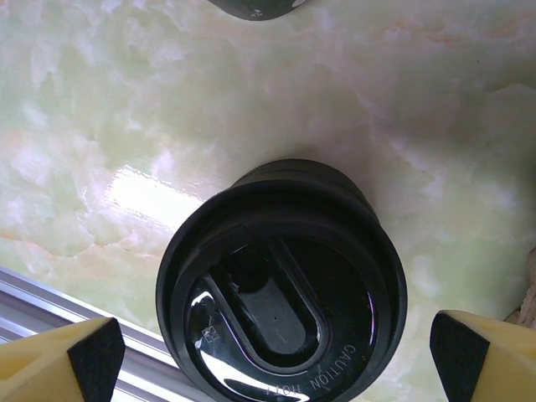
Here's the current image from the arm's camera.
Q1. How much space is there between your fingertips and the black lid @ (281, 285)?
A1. approx. 1.3 centimeters

